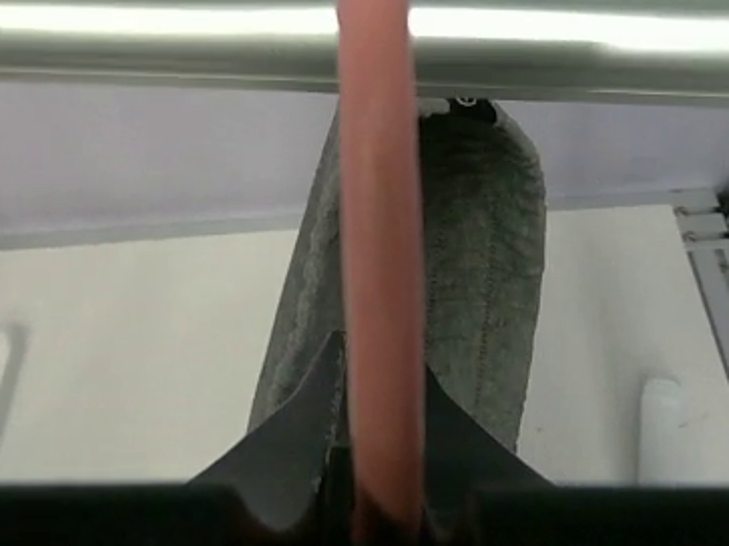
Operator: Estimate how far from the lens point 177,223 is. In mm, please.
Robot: ~758 mm
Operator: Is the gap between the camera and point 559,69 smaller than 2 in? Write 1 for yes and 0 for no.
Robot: 0
